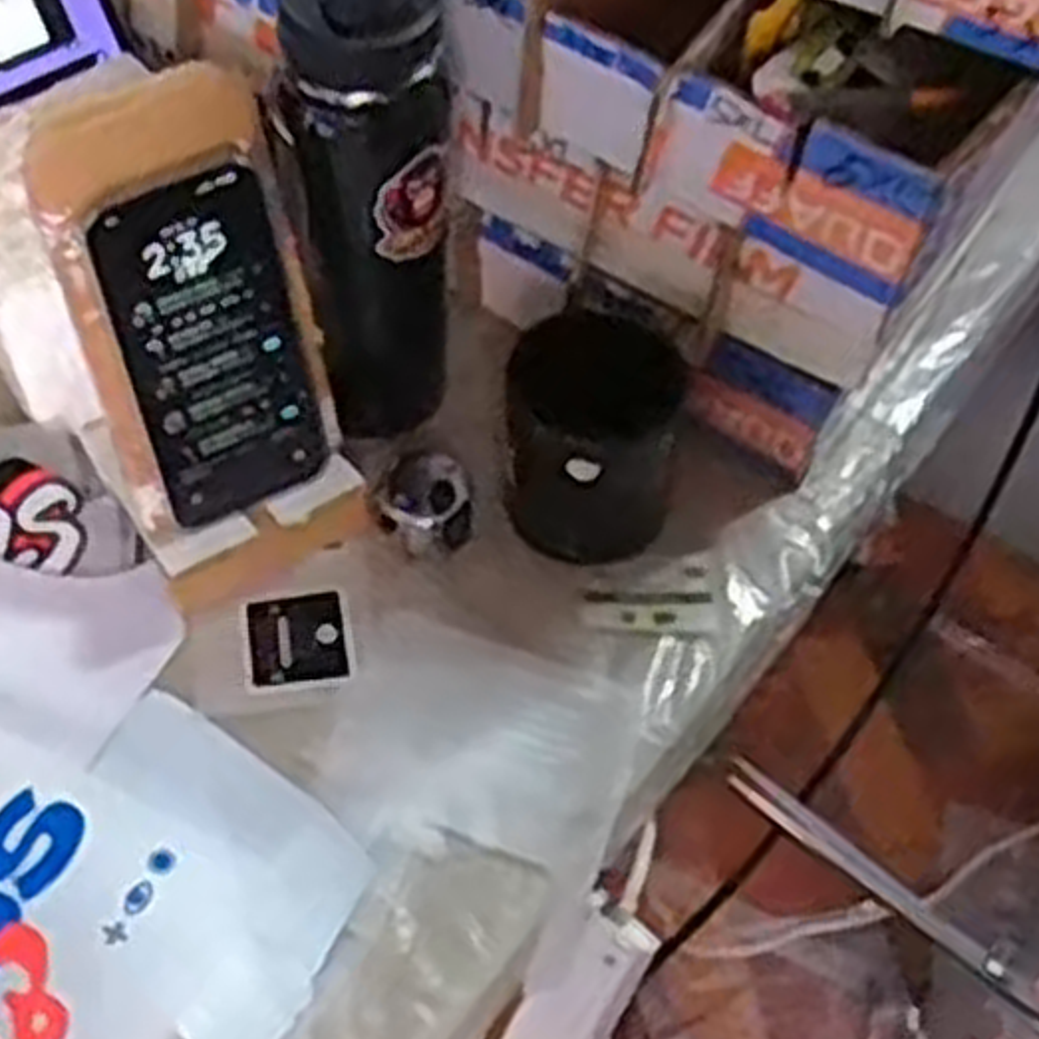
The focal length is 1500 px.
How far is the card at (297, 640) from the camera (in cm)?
69.7
